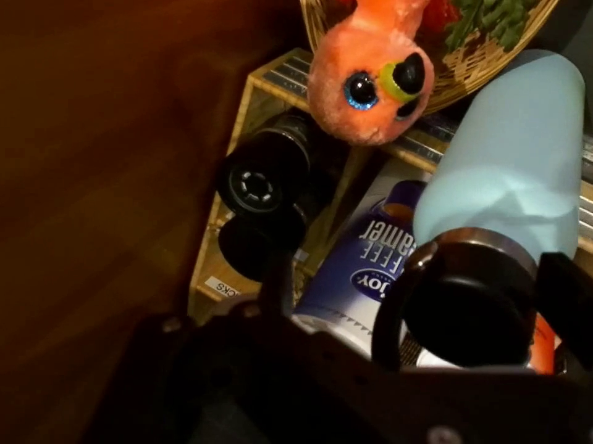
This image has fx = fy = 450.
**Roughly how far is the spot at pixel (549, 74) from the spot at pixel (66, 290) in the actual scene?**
33.7 centimetres

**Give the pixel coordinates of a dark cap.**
(471, 308)

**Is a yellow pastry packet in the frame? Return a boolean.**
false

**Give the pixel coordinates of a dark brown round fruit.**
no dark brown round fruit in view

